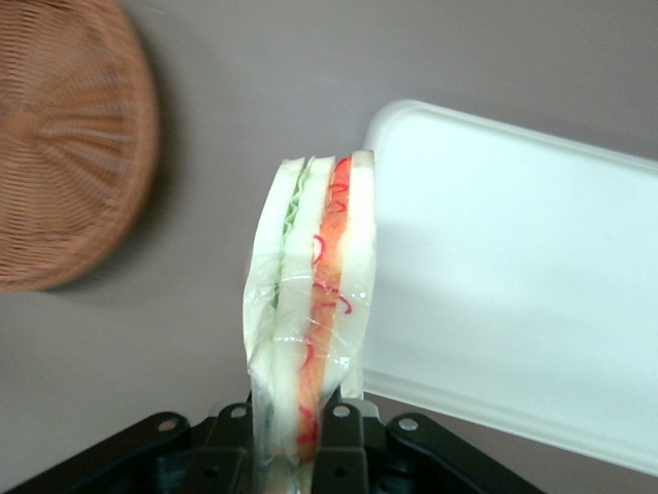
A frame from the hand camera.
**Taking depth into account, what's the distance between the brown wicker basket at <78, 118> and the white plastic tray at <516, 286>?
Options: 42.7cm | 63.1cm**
42.7cm

